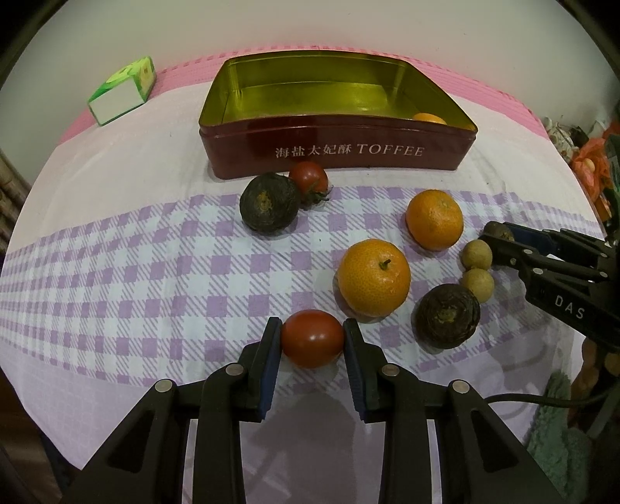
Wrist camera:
Query: In three-dimensional space, how far apart are the surface at (417, 341) and the surface at (137, 370)?
1: 36 centimeters 2: 18 centimeters
Result: 2
Query: In three-dimensional space, how far apart are the surface at (116, 363) and the surface at (224, 141)?
1: 173 centimeters 2: 37 centimeters 3: 80 centimeters 4: 17 centimeters
Result: 4
Query: In three-dimensional space, how far apart are the surface at (435, 349) and the surface at (425, 182)?
1: 53 centimeters 2: 14 centimeters 3: 7 centimeters 4: 27 centimeters
Result: 2
Query: Answer this for the image: the surface at (449, 175) closer to the camera than the surface at (435, 349)?
1: Yes 2: No
Result: 2
